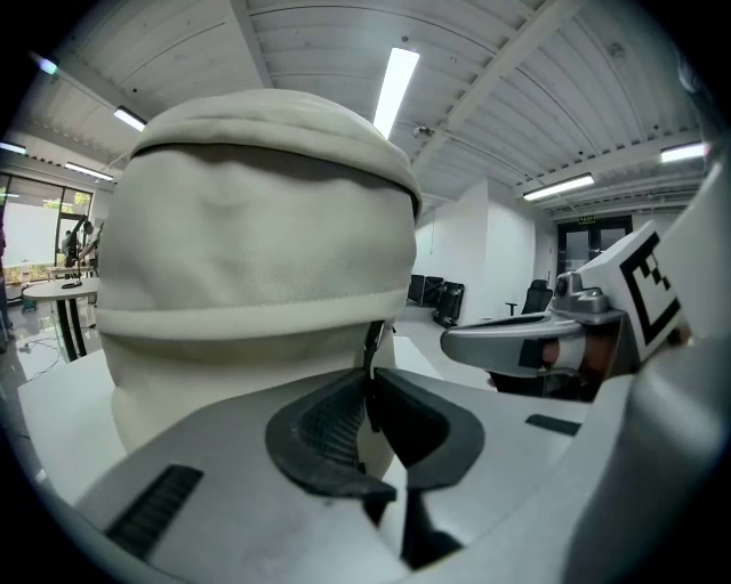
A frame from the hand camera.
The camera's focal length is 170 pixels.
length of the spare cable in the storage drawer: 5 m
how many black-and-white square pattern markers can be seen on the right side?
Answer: there's one black-and-white marker on the right.
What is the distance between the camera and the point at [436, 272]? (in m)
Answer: About 4.06 m
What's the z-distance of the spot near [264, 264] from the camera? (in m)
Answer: About 0.09 m
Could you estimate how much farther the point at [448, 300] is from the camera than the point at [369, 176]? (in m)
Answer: About 3.24 m
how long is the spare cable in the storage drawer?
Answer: the spare cable is 5 m long.
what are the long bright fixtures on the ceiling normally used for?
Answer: they're used to light up the room.
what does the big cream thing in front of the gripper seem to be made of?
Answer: soft leather or faux leather
